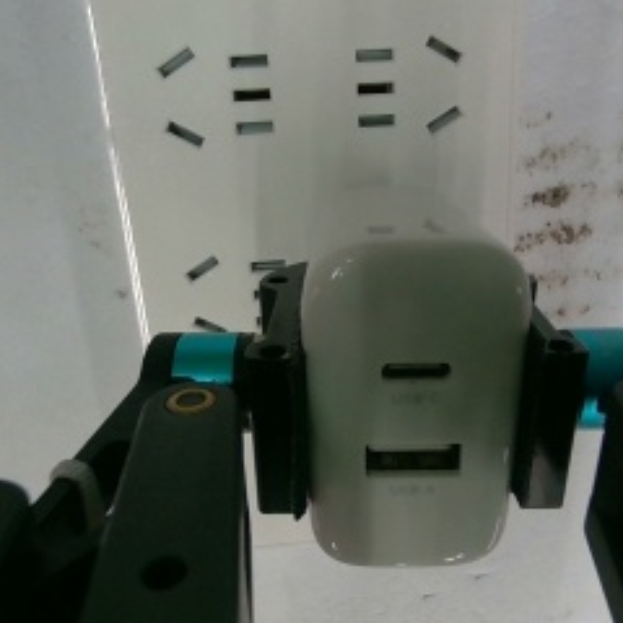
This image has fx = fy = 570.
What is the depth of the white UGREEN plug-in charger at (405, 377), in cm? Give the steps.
Physical size ~ 3.2 cm
Opposite edges: (307, 377), (520, 377)
Size in the image = 520 - 307 = 213 px
Distance from the camera = focal length * physical size / size in the image = 570 * 3.2 / 213 = 8.6 cm
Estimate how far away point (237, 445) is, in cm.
6.7
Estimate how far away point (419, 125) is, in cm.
11.9
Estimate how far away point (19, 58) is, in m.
0.134
